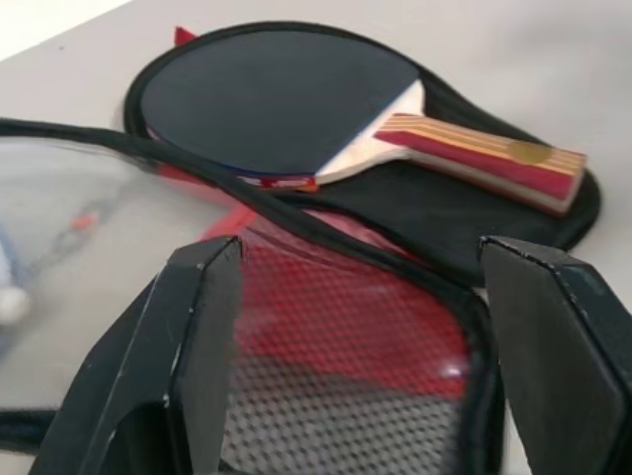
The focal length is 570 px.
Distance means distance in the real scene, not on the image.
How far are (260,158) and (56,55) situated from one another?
211 millimetres

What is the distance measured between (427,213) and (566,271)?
0.592 ft

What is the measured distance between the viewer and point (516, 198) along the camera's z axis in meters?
0.26

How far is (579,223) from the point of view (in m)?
0.25

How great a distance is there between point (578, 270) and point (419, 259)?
154 millimetres

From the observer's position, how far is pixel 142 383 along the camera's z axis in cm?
6.3

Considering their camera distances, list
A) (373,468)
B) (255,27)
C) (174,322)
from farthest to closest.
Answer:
(255,27), (373,468), (174,322)

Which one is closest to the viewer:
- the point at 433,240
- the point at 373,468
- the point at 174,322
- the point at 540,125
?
the point at 174,322

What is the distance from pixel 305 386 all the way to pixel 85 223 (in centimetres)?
14.1

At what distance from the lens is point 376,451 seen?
0.592ft

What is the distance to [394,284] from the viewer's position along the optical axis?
22.3 cm

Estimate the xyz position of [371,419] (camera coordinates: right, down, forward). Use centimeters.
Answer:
(1.8, 5.9, 18.7)

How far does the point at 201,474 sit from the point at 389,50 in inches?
13.37

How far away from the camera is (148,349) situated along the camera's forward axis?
6.7 cm

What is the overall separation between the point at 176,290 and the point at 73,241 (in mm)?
207

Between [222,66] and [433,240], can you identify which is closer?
[433,240]

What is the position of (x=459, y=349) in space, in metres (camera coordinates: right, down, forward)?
(0.050, 0.039, 0.202)

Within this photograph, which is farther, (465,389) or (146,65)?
(146,65)

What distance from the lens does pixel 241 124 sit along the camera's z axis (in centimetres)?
31.7

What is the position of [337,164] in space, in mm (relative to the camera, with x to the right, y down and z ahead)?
(11, -37, 281)

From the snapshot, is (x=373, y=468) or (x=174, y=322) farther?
(x=373, y=468)

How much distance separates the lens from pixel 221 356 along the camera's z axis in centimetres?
8.2

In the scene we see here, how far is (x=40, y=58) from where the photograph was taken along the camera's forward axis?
1.310ft
